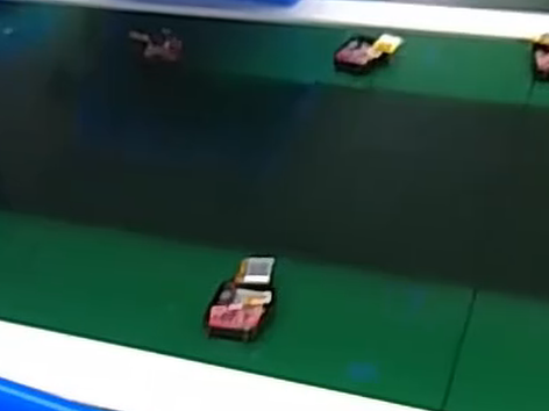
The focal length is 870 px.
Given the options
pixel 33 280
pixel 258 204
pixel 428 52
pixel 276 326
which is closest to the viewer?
pixel 276 326

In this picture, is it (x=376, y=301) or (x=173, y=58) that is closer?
(x=376, y=301)

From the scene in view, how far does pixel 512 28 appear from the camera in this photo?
718 millimetres

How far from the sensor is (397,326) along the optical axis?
50.3 centimetres

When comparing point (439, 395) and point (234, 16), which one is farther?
point (234, 16)

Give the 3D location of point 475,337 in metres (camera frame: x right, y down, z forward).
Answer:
(0.115, 0.076, 0.491)

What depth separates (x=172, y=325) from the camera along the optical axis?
0.520 metres

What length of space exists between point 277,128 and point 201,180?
0.312 ft

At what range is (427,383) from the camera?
0.472 meters

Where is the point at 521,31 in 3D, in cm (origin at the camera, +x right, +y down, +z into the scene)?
(20.6, -14.5, 71.4)

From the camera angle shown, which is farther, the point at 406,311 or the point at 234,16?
the point at 234,16

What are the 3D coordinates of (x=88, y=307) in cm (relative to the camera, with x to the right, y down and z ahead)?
(-11.5, 6.3, 55.1)

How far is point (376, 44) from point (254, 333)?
12.39 inches

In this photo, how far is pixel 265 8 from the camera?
801 mm

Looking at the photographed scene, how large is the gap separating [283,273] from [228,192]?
13.64 inches

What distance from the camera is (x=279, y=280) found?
0.538 m

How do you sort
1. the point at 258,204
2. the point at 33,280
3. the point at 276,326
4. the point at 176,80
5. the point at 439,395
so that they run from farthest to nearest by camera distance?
1. the point at 258,204
2. the point at 176,80
3. the point at 33,280
4. the point at 276,326
5. the point at 439,395

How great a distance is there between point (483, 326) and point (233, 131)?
428mm

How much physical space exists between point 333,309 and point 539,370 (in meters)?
0.124

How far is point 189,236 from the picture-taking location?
34.65 inches

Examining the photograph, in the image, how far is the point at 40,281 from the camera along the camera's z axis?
1.924 ft

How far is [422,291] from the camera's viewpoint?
52.4 cm

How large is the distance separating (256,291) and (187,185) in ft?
1.133
